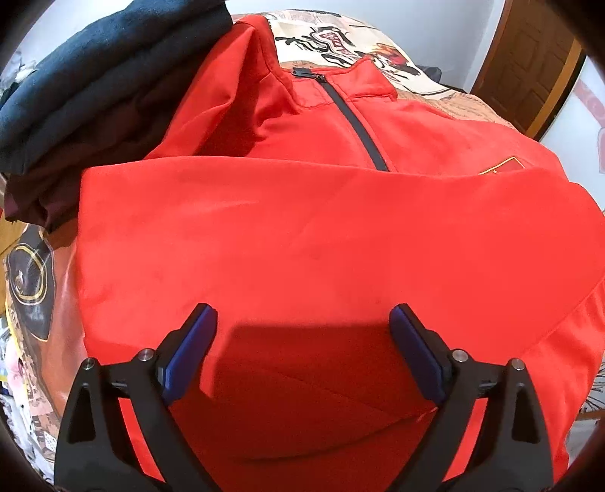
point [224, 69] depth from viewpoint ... 11 cm
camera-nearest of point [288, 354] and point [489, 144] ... point [288, 354]
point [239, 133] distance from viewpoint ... 15 cm
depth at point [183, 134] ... 13 cm
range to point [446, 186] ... 14 cm
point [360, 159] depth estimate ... 16 cm
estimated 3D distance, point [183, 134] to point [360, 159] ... 13 cm
